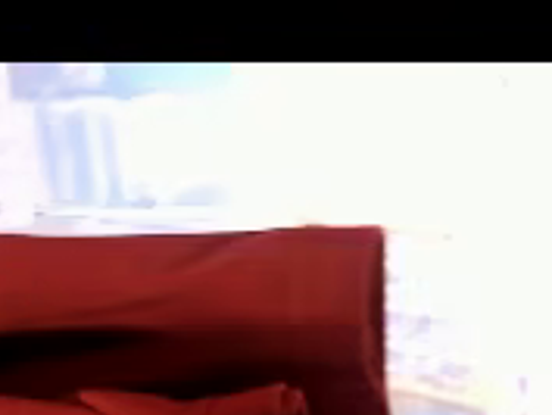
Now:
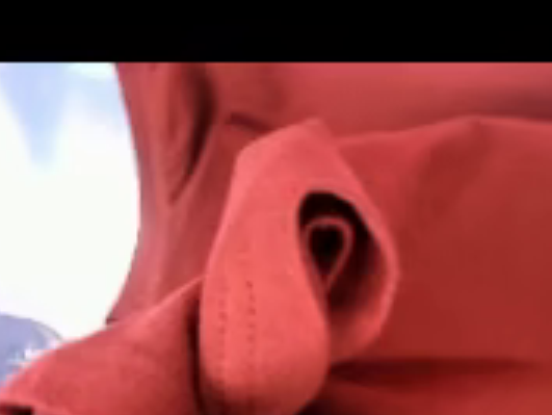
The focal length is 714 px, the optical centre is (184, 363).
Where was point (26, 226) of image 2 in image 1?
out of view
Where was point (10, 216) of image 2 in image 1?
out of view
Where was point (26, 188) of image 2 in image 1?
out of view
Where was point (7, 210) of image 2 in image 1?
out of view
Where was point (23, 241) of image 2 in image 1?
out of view
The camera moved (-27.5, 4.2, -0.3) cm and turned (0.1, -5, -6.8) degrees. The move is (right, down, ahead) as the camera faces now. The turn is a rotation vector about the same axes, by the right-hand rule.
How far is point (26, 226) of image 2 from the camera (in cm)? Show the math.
Match in image 1: out of view, so can't triangulate
Depth ≈ 41.9 cm
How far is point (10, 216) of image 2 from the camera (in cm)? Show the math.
Match in image 1: out of view, so can't triangulate
Depth ≈ 42.1 cm
